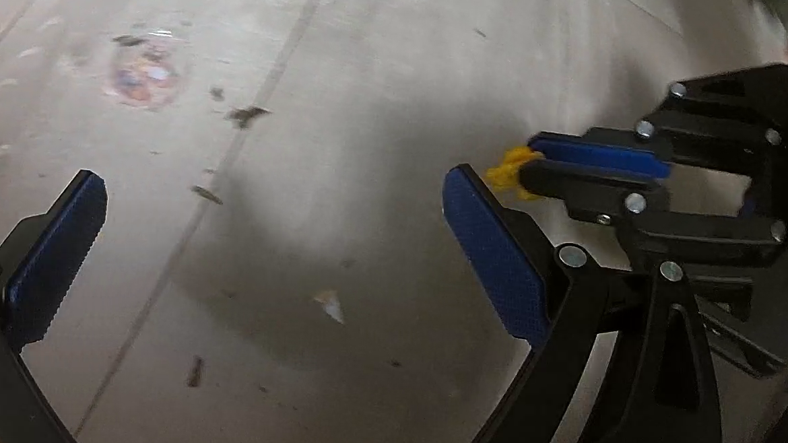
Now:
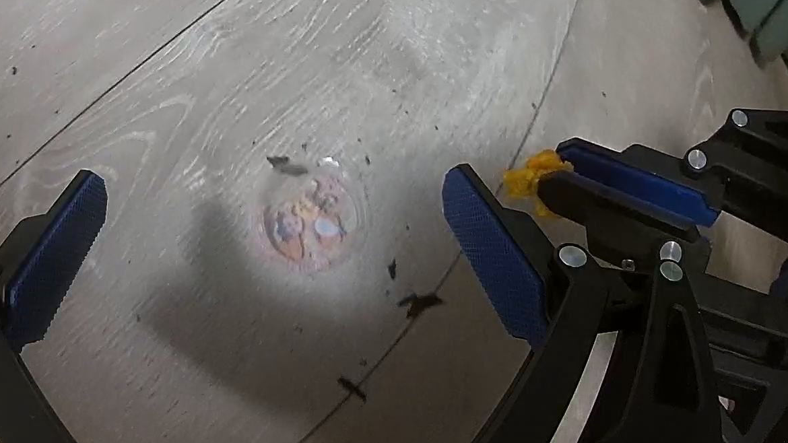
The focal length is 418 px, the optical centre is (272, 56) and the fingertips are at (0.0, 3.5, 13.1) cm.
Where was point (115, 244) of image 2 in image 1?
[22, 127]
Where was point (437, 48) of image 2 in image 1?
out of view
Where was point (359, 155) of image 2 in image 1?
[179, 22]
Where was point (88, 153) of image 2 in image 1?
out of view
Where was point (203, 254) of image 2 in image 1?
[78, 113]
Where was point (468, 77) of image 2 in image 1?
out of view
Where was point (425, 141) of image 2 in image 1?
[230, 1]
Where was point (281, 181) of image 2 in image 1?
[124, 51]
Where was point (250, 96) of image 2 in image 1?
[99, 5]
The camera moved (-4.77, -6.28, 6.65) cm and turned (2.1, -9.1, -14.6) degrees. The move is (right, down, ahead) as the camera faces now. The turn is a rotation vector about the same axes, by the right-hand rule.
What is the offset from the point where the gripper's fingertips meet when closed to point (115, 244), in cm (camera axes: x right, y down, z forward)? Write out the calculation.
Match in image 1: (22, 127)
Lens distortion: too large to triangulate
Depth by eye ≈ 15.1 cm
Right of the camera ≈ -6.5 cm
Down from the camera ≈ 7.8 cm
Offset = (right, down, depth) − fingertips = (-6.5, 7.8, 15.1) − (0.0, 3.5, 13.1) = (-6.5, 4.3, 2.0) cm
Between the fingers? no
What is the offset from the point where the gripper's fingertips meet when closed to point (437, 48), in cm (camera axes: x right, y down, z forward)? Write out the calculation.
Match in image 1: out of view, so can't triangulate
Depth by eye ≈ 21.0 cm
Right of the camera ≈ 8.7 cm
Down from the camera ≈ -0.4 cm
Offset = (right, down, depth) − fingertips = (8.7, -0.4, 21.0) − (0.0, 3.5, 13.1) = (8.7, -3.9, 7.9) cm
Between the fingers? no
